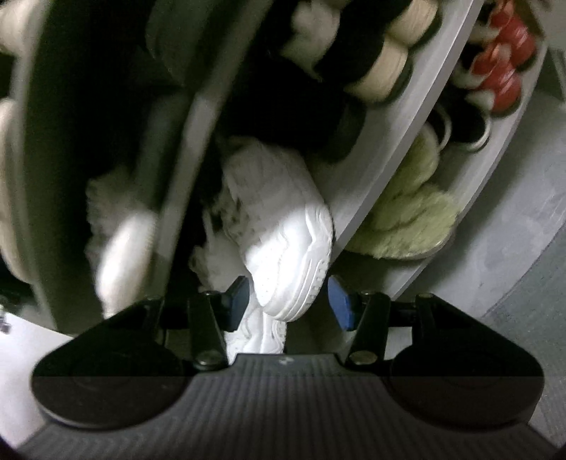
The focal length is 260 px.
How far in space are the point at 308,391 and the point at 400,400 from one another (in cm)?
2.0

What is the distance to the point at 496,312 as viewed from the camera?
387 mm

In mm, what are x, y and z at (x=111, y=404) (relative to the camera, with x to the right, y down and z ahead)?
(-37, 36, 37)

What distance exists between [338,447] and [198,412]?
0.090 feet

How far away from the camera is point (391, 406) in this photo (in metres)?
0.042

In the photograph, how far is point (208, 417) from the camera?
0.040 metres

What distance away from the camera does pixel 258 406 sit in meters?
0.044

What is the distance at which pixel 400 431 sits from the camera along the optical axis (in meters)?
0.035

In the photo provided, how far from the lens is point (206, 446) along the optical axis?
0.110 feet

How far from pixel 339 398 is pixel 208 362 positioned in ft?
0.108

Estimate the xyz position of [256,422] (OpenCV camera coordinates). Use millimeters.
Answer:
(-6, 35, 40)

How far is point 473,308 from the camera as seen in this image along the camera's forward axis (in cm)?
44.3

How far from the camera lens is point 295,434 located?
0.038 m

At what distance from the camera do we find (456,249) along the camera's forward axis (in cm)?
52.1

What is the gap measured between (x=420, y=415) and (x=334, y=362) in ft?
0.085

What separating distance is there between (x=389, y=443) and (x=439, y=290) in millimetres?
612

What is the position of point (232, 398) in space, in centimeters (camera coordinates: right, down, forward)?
(-1.1, 3.3, 4.6)
